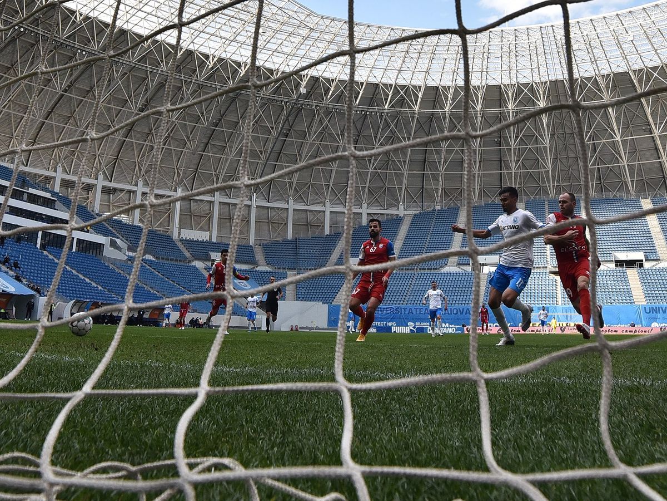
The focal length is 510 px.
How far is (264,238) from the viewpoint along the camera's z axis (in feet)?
130

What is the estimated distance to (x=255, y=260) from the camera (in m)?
37.6

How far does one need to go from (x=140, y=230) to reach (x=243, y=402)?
3426 centimetres

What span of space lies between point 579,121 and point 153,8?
2799 centimetres

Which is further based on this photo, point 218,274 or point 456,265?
point 456,265

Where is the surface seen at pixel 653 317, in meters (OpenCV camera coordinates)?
(15.79, 3.27, 25.31)

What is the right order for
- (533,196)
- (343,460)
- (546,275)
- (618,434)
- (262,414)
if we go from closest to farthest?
(343,460)
(618,434)
(262,414)
(546,275)
(533,196)

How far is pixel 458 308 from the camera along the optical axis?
27.5 meters

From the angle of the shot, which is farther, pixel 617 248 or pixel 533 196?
pixel 533 196

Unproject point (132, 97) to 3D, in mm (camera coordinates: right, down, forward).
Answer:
(-11716, -8897, 29953)

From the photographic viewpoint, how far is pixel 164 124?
266 cm

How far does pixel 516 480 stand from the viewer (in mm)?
1201

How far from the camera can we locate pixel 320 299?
33.6m

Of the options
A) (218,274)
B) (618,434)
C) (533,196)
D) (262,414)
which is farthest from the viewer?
(533,196)

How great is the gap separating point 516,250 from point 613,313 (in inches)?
893

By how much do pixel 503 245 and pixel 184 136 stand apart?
34.0 metres

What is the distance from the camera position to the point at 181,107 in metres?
2.76

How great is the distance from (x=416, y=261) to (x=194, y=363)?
347cm

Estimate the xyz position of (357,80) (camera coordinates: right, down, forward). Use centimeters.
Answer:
(140, -1002, 3042)

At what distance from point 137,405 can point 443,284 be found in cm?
3080

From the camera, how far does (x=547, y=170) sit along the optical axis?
36219mm

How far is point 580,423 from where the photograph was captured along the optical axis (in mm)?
2107

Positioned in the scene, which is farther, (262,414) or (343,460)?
(262,414)
